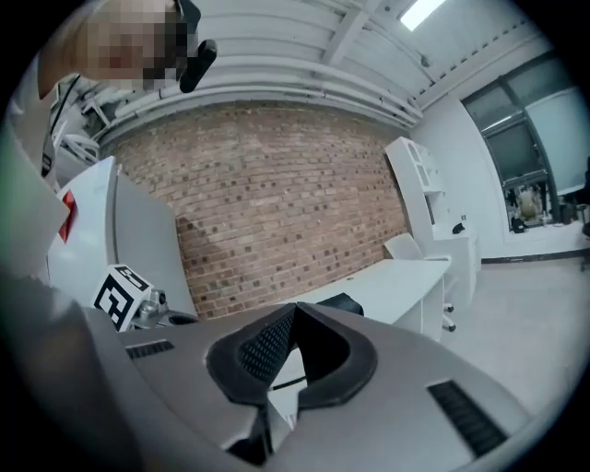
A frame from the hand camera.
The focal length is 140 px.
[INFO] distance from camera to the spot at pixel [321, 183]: 110.3 cm
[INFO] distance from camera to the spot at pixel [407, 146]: 112.2 cm
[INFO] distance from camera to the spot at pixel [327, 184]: 111.9 cm
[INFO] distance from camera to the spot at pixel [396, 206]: 137.4 cm
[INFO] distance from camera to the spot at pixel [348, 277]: 103.2 cm
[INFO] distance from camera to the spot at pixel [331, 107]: 129.1 cm
